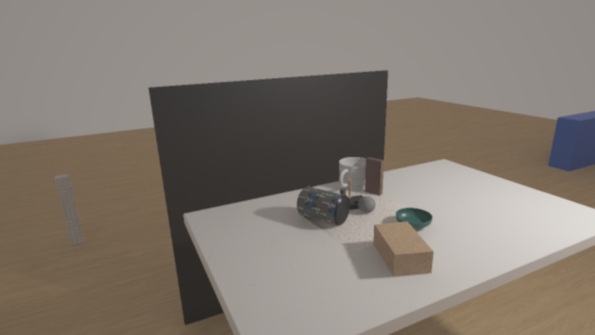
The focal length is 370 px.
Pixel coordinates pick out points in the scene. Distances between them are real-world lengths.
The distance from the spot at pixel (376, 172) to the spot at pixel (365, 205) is 14 centimetres.
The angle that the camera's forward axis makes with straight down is 71°.
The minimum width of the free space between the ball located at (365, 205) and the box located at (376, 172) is 9 centimetres.
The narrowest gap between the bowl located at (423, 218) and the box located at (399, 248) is 4 centimetres.
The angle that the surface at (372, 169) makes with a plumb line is 0°.
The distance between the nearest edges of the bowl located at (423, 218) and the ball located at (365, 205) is 6 centimetres.
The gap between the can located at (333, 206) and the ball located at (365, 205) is 4 centimetres.
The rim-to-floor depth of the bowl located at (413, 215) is 2 centimetres.
